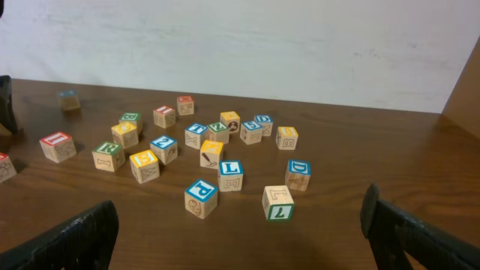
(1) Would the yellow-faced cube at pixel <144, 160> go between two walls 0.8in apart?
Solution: No.
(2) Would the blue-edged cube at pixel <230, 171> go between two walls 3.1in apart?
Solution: Yes.
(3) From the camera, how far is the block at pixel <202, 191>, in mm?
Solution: It's about 286mm away.
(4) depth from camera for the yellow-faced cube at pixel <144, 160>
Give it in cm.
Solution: 33.0cm or so.
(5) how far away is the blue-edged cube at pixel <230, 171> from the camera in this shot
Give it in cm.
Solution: The camera is 32.3cm from the blue-edged cube at pixel <230, 171>.
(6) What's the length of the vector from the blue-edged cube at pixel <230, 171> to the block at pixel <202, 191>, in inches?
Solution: Close to 2.0in.
